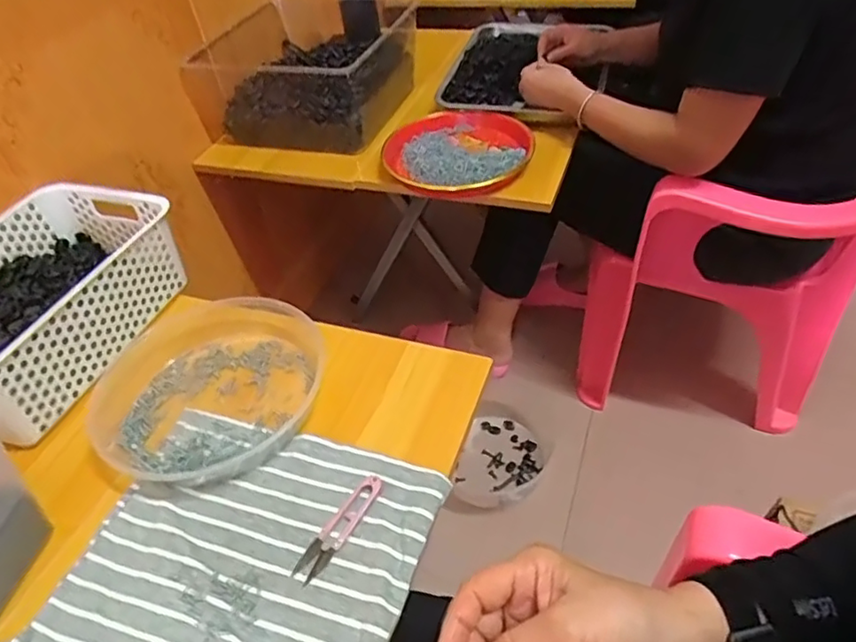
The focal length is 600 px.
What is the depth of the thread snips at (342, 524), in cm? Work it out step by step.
Edge pixels: (374, 476), (292, 577)
True span ≈ 10.8 cm
Apparent span = √((374 - 292)² + (577 - 476)²) = 130 px
Distance = focal length · true span / apparent span = 600 · 10.8 / 130 = 49.8 cm
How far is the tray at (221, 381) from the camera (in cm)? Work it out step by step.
Edge pixels: (92, 393), (318, 391)
True span ≈ 23.4 cm
Apparent span = √((318 - 92)² + (393 - 391)²) = 226 px
Distance = focal length · true span / apparent span = 600 · 23.4 / 226 = 62.1 cm
